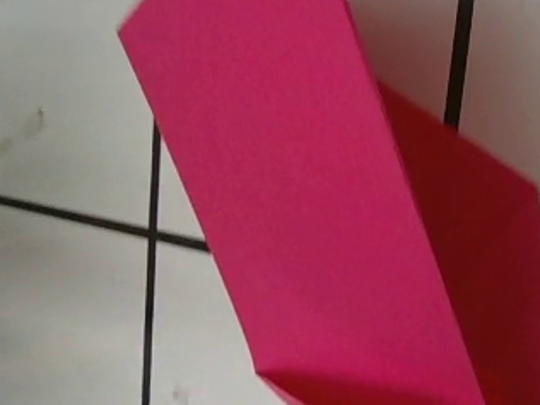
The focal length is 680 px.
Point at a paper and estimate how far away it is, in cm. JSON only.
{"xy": [376, 241], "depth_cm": 12.7}
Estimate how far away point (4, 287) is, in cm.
26.4
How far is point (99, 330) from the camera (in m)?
0.236
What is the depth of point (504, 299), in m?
0.146
